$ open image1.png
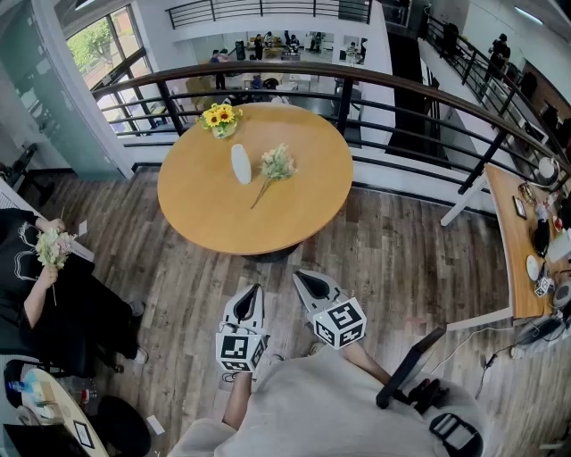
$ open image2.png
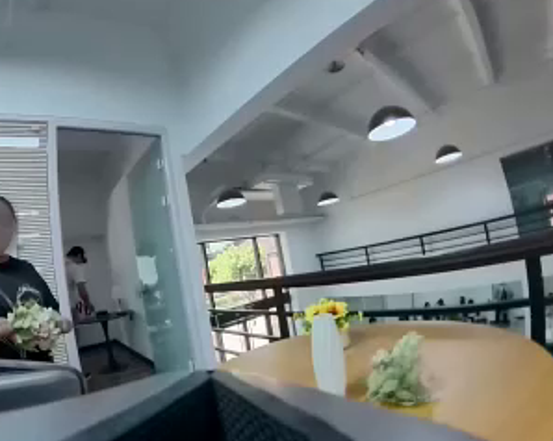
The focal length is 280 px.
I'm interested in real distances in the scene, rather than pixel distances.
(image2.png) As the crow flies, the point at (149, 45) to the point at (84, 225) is 9.7 ft.
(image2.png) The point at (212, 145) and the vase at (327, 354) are 6.7 ft apart.
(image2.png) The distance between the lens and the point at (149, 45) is 7.6 ft.
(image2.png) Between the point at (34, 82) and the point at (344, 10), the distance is 7.1 ft.
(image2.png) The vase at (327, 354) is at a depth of 1.9 ft.
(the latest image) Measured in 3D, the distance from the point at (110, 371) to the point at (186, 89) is 11.0 ft.
